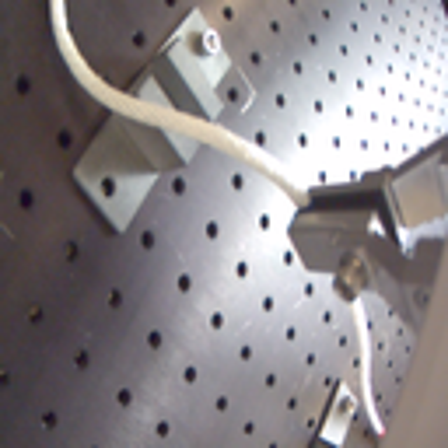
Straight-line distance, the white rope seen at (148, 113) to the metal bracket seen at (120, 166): 3.2 cm.
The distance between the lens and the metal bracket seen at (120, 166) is 14.7 cm.
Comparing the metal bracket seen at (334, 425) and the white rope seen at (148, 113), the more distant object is the metal bracket.
